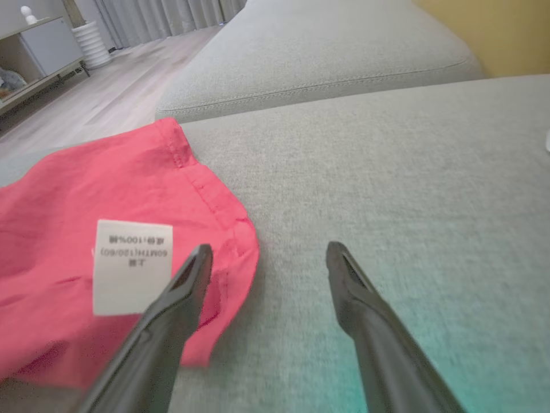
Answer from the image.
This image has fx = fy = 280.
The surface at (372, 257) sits 0.127 m from the camera.
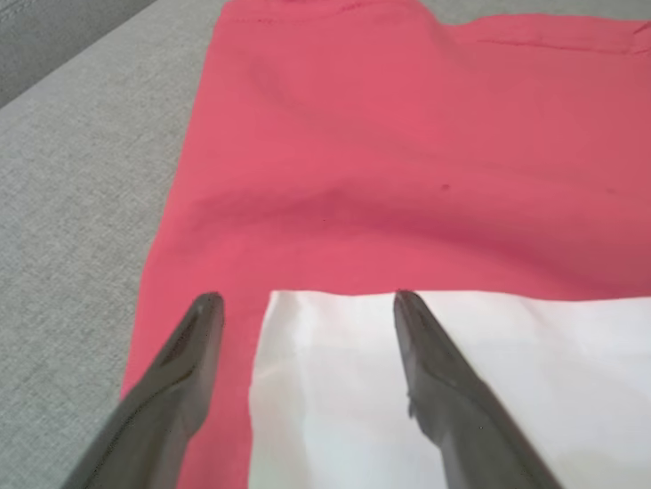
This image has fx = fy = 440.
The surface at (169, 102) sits 0.184 m from the camera.
